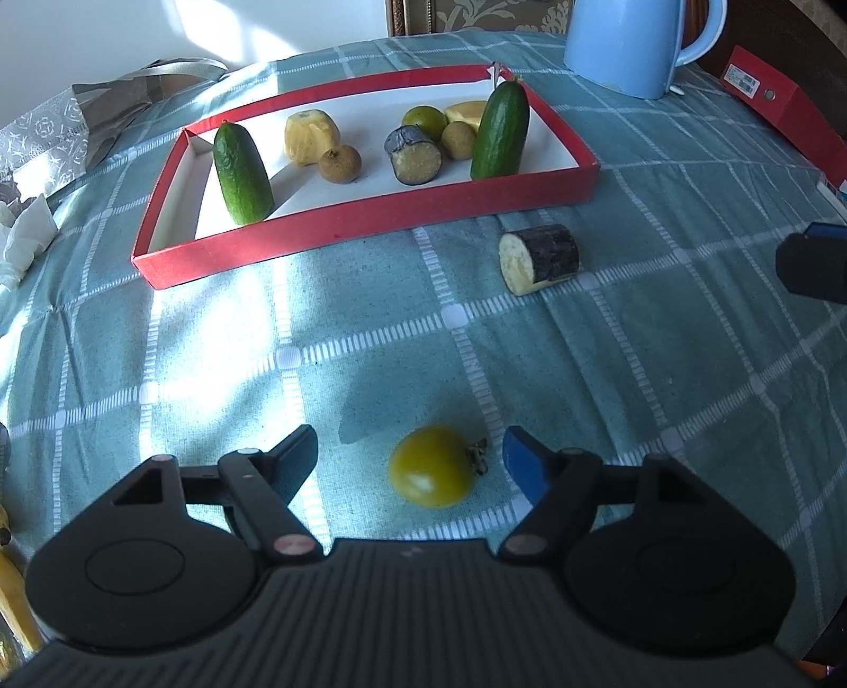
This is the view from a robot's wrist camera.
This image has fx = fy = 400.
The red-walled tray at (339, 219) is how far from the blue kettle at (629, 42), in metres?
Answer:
roughly 0.429 metres
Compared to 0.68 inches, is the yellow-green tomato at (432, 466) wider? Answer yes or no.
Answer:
yes
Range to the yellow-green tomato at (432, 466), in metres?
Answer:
roughly 0.145 metres
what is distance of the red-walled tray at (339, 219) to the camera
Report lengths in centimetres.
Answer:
roughly 21.9 centimetres
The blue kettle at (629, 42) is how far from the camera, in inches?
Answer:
roughly 12.5 inches
